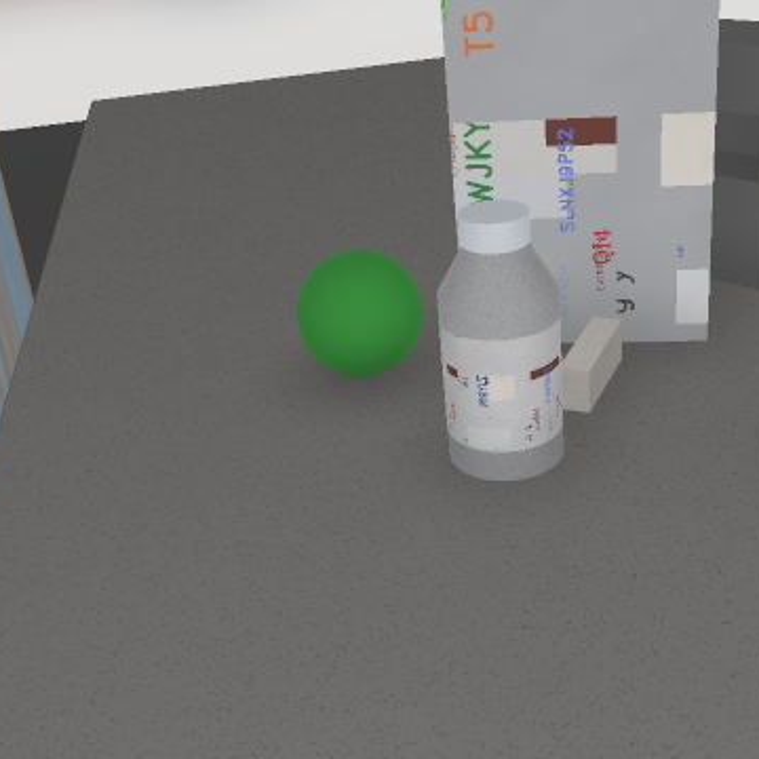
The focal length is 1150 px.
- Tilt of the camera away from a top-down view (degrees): 63
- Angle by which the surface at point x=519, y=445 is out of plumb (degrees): 1
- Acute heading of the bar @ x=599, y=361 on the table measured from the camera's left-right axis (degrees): 65
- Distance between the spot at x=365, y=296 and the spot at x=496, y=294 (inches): 4
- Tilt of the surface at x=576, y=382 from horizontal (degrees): 90
